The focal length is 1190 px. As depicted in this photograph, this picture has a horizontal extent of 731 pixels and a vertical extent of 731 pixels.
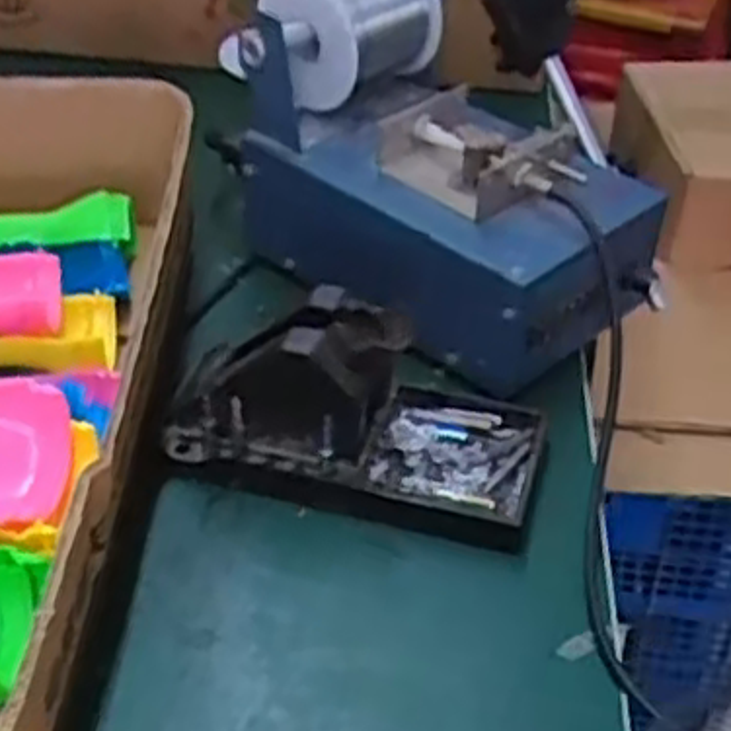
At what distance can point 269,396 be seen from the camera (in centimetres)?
47.8

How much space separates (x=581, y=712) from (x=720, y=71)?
0.780 metres

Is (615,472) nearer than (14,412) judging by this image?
No

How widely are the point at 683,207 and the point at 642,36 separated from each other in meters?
0.697

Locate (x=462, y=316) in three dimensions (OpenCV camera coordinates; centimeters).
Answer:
(4.4, -2.2, 54.1)

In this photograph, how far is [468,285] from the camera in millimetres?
530

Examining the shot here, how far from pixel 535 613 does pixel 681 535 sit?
475mm

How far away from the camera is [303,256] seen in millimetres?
600

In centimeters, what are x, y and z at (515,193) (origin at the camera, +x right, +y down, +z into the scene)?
(6.8, -7.7, 54.7)

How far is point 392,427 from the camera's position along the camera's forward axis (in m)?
0.515

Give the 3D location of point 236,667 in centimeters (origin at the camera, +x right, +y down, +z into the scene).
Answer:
(-4.7, 11.1, 43.2)

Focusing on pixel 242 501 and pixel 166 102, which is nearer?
pixel 242 501

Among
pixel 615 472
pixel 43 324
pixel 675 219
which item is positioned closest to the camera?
pixel 43 324

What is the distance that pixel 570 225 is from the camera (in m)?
0.534

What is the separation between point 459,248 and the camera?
20.79 inches

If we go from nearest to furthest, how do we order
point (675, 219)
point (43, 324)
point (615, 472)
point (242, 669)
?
point (242, 669), point (43, 324), point (615, 472), point (675, 219)

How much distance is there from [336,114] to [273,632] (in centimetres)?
28.0

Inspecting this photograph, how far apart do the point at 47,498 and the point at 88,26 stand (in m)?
0.462

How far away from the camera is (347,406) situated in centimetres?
47.3

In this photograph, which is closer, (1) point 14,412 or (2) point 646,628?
(1) point 14,412

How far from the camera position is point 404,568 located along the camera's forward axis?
0.471 meters

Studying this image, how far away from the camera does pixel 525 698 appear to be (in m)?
0.427

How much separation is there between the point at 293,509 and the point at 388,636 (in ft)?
0.245
